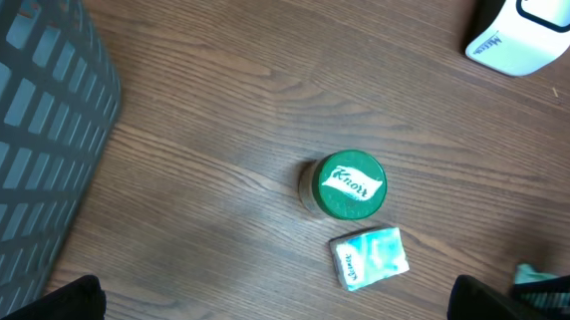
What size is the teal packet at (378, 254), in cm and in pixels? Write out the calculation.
Real span ≈ 7.6 cm
Edge pixels: (336, 267), (402, 248)
Span in pixels = sqrt((402 - 336)^2 + (267 - 248)^2) = 69 px
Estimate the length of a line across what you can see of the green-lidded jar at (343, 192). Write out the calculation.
Real span ≈ 6.3 cm
Edge pixels: (343, 151), (343, 219)
Span in pixels = 219 - 151 = 68 px
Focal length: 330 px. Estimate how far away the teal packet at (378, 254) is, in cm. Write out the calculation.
Depth = focal length * real span / span in pixels = 330 * 7.6 / 69 = 36.3 cm
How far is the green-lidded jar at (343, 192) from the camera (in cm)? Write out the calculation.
Depth = focal length * real span / span in pixels = 330 * 6.3 / 68 = 30.6 cm
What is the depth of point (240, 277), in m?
0.364
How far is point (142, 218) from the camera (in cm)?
35.8
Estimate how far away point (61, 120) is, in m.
0.223
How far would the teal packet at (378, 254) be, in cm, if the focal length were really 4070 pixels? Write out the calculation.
Depth = focal length * real span / span in pixels = 4070 * 7.6 / 69 = 448.3 cm
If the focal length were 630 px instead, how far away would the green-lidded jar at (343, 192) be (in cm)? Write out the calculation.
Depth = focal length * real span / span in pixels = 630 * 6.3 / 68 = 58.4 cm
